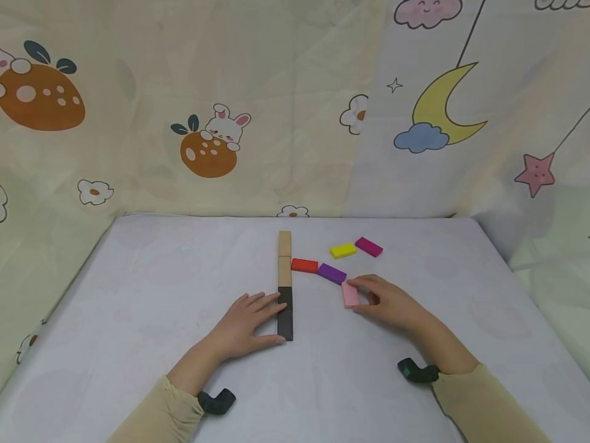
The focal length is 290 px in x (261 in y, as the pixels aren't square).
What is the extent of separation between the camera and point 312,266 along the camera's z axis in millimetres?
668

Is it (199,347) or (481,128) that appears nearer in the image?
(199,347)

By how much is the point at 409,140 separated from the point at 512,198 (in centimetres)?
30.7

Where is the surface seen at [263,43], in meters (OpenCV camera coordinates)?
(-0.054, -0.332, 0.478)

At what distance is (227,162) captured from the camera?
63.6cm

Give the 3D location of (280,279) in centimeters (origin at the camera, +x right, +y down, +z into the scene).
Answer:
(-3.4, 14.3, 63.7)

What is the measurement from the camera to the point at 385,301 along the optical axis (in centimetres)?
54.6

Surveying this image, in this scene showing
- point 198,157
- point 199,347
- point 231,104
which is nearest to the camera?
point 199,347

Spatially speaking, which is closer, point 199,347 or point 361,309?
point 199,347

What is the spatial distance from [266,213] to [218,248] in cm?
17.3

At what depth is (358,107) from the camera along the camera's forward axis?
57.6 cm

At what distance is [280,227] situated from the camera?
0.761 metres

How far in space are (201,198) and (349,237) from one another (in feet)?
1.305

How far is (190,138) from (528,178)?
738 millimetres

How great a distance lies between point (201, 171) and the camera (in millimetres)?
660

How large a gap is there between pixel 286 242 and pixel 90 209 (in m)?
0.492

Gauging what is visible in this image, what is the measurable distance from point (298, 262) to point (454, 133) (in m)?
0.449

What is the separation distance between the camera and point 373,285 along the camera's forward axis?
587mm

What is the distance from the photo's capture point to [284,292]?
620mm

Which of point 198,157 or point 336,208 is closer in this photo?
point 198,157

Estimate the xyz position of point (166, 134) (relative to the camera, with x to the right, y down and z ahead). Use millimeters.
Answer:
(-280, -209, 599)

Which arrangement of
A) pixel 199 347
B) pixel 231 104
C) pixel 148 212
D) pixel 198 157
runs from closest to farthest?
1. pixel 199 347
2. pixel 231 104
3. pixel 198 157
4. pixel 148 212

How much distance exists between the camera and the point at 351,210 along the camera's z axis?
813 millimetres
